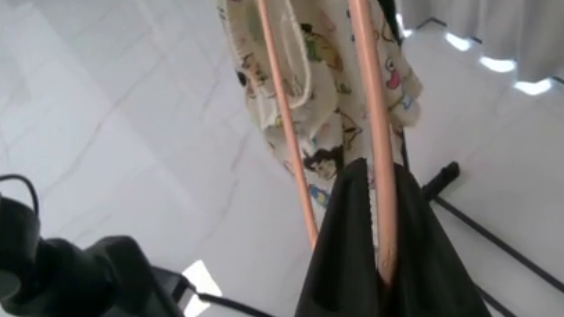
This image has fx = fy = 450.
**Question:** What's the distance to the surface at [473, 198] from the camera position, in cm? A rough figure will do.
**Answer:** That's 125 cm.

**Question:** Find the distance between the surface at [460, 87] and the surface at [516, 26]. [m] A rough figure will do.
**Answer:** Approximately 0.26 m.

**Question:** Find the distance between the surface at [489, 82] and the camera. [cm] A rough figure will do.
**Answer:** Around 150 cm.

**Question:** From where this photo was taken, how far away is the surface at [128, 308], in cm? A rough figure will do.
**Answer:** The surface at [128, 308] sits about 49 cm away.

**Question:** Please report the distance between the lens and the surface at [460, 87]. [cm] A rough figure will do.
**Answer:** It's roughly 153 cm from the lens.

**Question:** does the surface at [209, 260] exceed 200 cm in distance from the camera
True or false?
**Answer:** false

